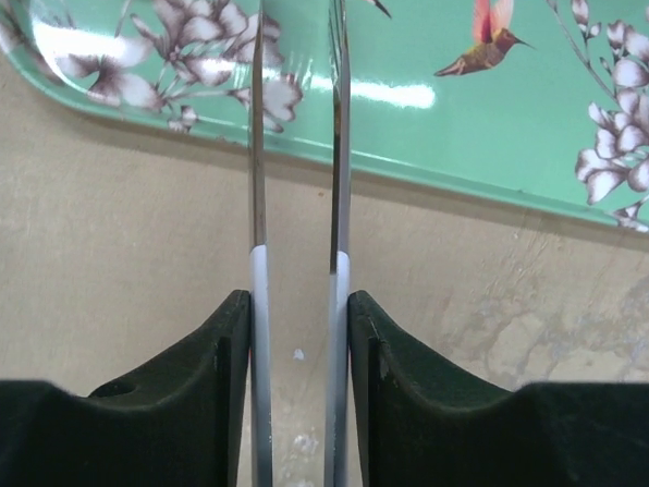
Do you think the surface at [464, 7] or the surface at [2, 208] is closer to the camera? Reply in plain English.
The surface at [2, 208] is in front.
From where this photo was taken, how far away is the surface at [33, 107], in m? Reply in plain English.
Close to 0.202 meters.
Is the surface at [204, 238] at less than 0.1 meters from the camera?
No.
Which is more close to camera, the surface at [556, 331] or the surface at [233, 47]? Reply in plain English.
That's the surface at [233, 47].
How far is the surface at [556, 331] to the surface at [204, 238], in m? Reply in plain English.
0.215 meters or so.
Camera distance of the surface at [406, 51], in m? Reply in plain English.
It's about 0.254 meters away.
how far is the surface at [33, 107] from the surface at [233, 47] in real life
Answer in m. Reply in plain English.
Looks like 0.095 meters.
